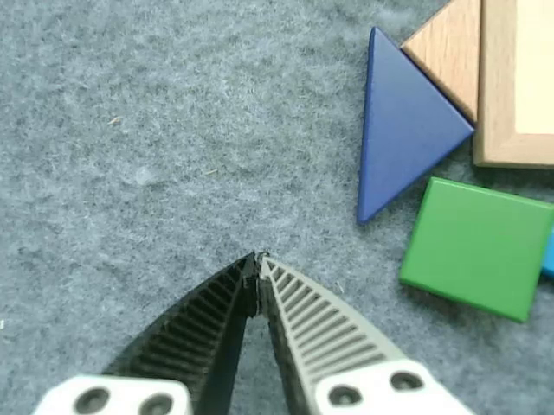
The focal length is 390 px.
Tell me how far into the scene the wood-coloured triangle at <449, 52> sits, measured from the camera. Roughly 4.9 inches
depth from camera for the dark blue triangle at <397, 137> Roughly 4.9 inches
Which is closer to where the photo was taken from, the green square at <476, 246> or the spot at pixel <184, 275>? The green square at <476, 246>
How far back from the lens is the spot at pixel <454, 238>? Roughly 4.6 inches
